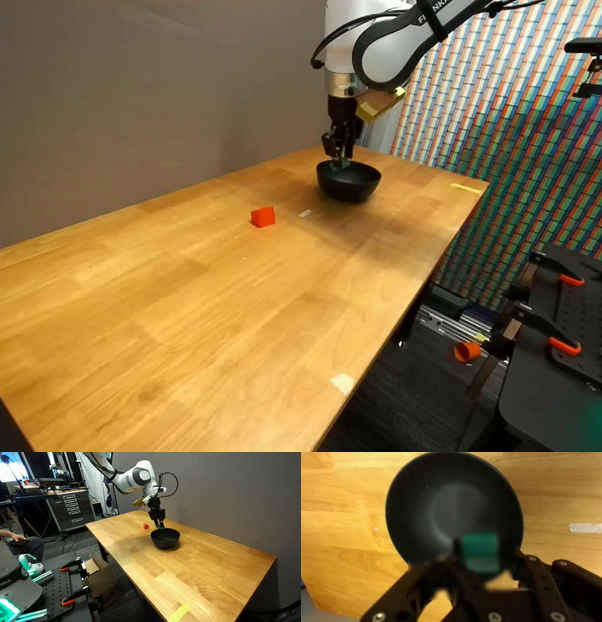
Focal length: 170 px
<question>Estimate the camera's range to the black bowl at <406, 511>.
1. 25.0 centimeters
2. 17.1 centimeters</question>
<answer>1. 25.0 centimeters</answer>
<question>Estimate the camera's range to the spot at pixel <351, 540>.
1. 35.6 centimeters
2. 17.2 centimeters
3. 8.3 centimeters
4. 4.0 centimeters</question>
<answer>1. 35.6 centimeters</answer>
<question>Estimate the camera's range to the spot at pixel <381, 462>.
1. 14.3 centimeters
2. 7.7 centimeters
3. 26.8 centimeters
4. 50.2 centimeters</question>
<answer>3. 26.8 centimeters</answer>
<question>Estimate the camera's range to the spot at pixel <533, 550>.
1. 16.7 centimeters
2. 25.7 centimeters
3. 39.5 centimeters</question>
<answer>2. 25.7 centimeters</answer>
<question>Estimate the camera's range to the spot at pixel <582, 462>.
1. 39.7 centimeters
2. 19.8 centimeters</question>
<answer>2. 19.8 centimeters</answer>
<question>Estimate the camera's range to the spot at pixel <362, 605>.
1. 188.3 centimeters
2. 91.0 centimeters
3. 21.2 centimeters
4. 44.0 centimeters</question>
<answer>4. 44.0 centimeters</answer>
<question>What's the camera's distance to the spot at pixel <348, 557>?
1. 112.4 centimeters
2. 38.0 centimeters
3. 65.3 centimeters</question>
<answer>2. 38.0 centimeters</answer>
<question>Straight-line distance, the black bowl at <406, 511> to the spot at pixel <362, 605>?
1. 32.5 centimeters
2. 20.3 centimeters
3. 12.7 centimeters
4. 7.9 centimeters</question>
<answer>1. 32.5 centimeters</answer>
